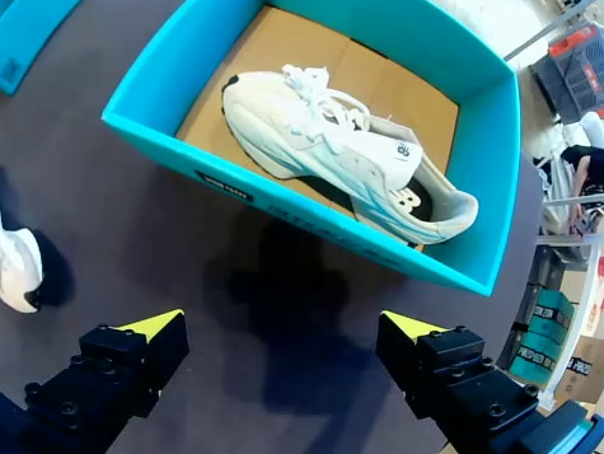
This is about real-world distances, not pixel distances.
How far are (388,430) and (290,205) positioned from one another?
16.50 inches

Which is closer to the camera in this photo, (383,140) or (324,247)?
(383,140)

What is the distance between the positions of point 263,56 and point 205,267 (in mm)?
284

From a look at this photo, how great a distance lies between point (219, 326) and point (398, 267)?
22.2 cm

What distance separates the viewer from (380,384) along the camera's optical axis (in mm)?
334

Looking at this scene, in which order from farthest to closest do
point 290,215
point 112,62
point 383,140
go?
point 112,62 → point 290,215 → point 383,140

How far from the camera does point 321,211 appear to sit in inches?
6.95

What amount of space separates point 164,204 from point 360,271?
0.25 metres

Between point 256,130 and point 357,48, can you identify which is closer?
point 256,130

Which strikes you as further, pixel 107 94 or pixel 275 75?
pixel 107 94

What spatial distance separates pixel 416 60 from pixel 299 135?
0.25 meters

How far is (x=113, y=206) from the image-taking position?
0.27 meters

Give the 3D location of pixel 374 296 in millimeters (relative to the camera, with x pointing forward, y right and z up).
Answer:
(331, 95, -91)

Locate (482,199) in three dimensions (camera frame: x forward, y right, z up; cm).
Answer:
(26.2, 21.2, 3.1)

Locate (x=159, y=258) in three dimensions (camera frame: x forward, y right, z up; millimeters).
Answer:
(285, -168, -39)

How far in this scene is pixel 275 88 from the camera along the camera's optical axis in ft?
0.79

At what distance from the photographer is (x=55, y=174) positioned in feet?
0.83

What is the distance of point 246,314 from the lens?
11.92 inches

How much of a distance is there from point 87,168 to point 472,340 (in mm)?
409

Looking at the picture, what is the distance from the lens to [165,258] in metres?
0.29

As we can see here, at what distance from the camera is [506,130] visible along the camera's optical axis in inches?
9.50

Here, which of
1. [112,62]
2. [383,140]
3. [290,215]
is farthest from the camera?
[112,62]

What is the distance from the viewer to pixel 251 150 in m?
0.28
